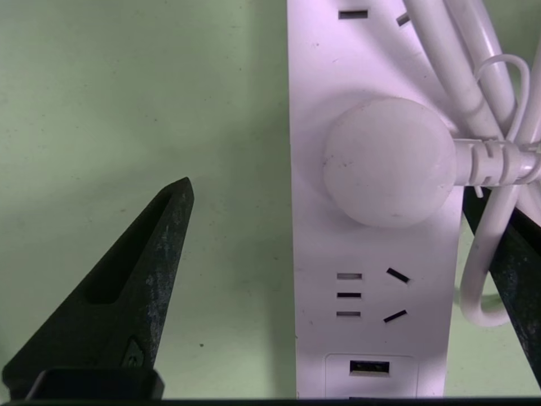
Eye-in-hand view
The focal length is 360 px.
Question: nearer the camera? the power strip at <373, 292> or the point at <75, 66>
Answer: the power strip at <373, 292>

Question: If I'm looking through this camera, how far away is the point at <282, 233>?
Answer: 13.9 centimeters

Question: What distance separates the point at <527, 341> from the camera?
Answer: 8.4 centimeters

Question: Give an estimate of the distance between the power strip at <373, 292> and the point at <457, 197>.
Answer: 3.5 centimeters

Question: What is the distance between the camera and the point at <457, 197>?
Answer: 9.1 centimeters

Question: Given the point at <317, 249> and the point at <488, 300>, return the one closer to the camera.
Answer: the point at <317, 249>

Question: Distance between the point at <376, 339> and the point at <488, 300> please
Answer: 5.7 centimeters

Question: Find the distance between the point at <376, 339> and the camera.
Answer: 10.5 centimeters

